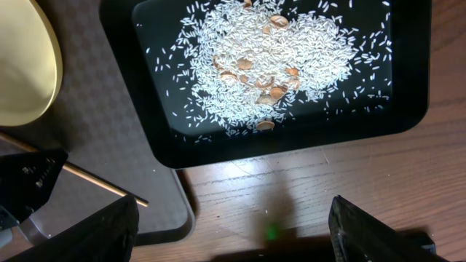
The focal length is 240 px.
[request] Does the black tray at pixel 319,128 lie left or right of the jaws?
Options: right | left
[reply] right
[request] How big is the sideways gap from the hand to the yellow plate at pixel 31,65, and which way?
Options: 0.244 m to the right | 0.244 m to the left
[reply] 0.244 m to the left
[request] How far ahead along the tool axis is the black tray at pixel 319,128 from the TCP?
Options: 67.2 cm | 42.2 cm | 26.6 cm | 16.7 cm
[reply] 16.7 cm
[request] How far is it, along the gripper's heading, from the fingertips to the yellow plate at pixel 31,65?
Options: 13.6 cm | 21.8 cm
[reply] 21.8 cm
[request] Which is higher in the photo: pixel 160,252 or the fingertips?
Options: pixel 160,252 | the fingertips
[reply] the fingertips
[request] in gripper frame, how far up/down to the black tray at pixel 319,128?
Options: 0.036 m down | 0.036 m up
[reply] 0.036 m down
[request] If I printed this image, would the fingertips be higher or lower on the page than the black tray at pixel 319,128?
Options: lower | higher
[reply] lower
